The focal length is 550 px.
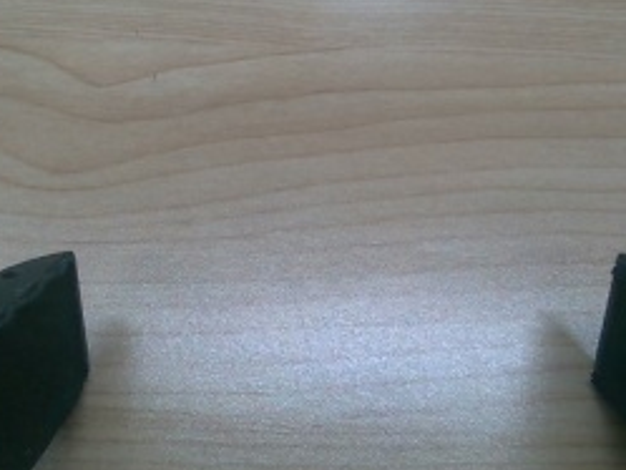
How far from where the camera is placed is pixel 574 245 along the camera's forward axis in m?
0.114

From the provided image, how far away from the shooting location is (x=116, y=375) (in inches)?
3.84

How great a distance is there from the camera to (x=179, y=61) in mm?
133

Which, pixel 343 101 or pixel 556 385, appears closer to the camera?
pixel 556 385

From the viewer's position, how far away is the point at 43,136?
122mm

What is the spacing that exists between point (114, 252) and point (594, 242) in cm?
9.8

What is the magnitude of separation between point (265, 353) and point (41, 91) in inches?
3.28

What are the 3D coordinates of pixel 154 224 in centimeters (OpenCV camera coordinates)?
(-3.3, -0.2, 11.3)

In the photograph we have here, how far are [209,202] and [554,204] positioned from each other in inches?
2.88

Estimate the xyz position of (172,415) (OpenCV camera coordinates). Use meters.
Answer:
(-0.025, 0.032, 0.095)

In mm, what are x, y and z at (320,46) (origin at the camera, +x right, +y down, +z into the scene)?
(2, -47, 136)

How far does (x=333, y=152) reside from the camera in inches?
4.81

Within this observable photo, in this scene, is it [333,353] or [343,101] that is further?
[343,101]

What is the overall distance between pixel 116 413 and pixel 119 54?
87 millimetres

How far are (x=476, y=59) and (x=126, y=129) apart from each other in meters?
0.085

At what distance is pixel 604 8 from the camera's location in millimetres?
145

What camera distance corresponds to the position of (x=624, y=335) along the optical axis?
82 millimetres

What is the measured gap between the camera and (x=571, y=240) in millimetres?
114

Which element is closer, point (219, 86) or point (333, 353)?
point (333, 353)

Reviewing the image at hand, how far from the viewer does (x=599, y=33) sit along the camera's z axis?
141 millimetres

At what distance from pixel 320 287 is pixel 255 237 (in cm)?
1.7
